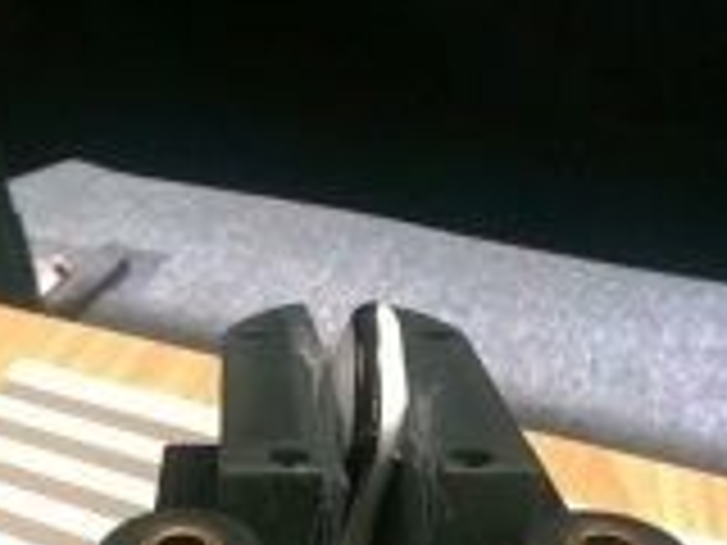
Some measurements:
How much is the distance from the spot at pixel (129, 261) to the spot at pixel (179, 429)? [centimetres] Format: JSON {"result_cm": 123.4}
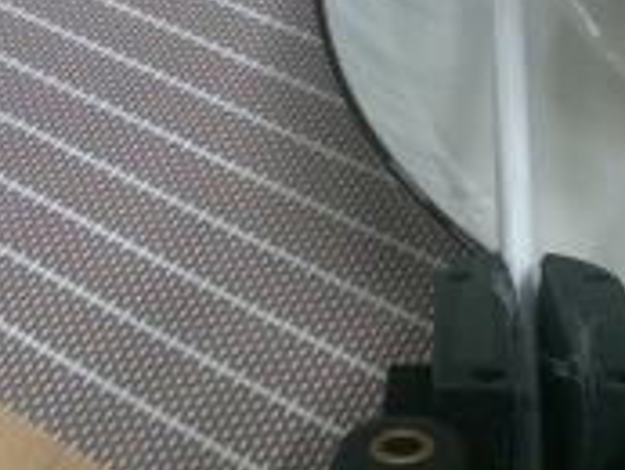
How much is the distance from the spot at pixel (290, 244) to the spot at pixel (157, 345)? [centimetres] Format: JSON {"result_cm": 3.2}
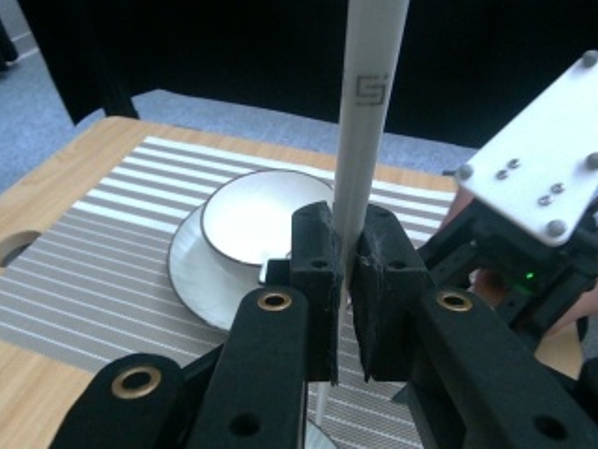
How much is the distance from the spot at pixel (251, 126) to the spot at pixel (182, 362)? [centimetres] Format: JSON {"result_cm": 143.6}
